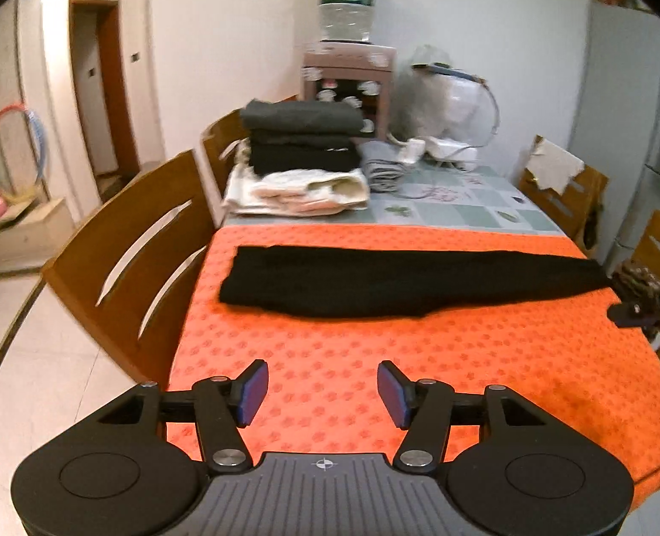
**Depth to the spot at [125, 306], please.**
0.445 m

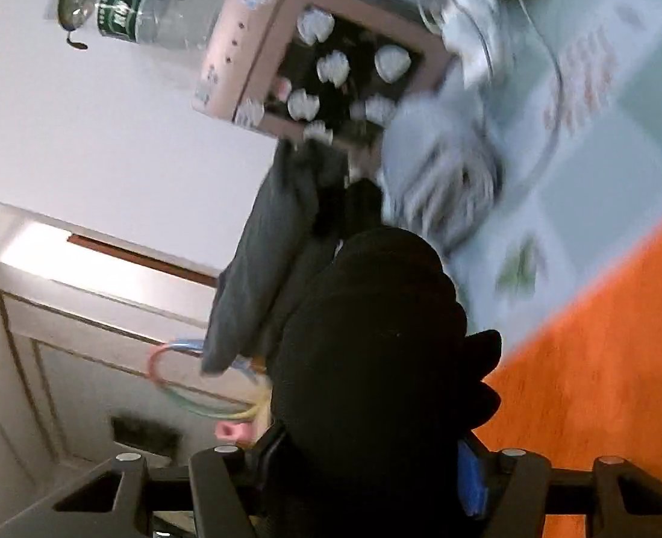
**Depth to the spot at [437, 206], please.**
0.376 m

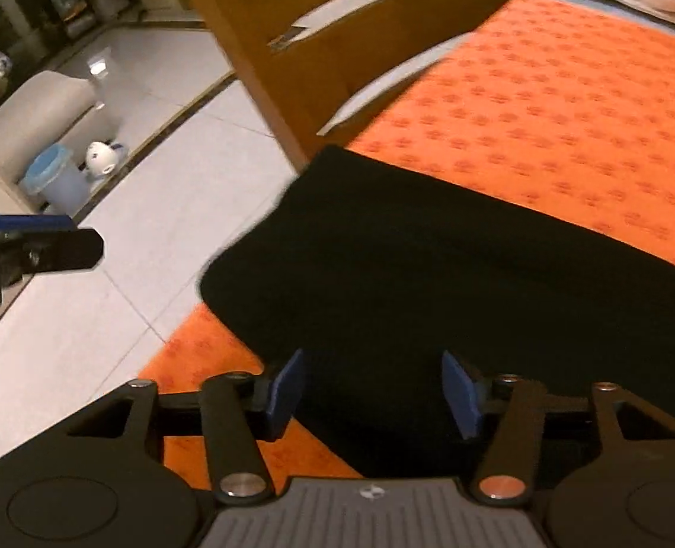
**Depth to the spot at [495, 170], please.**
0.252 m

